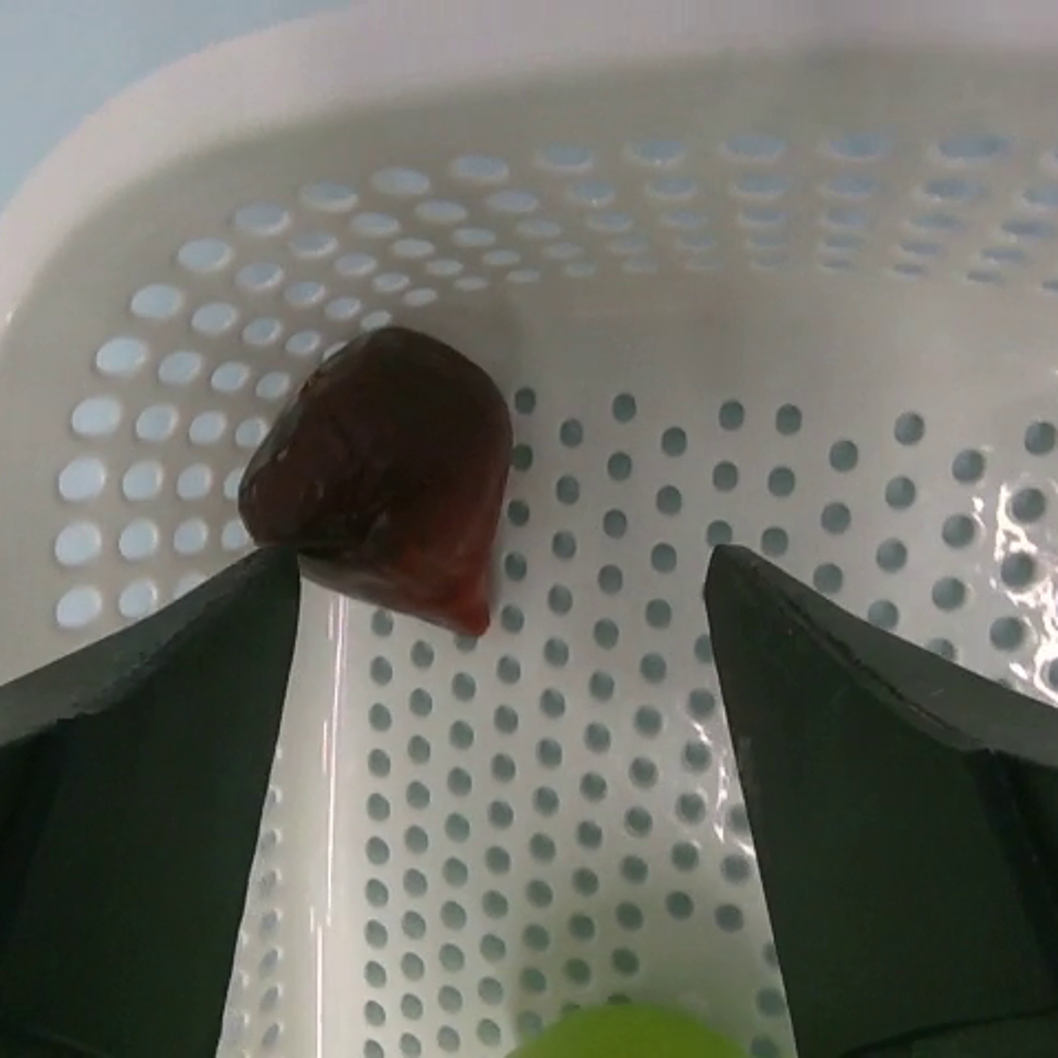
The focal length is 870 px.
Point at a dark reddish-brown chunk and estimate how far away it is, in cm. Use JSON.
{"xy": [384, 494], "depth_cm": 15.6}
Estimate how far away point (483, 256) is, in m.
0.157
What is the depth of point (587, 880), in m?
0.194
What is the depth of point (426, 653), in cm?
20.7
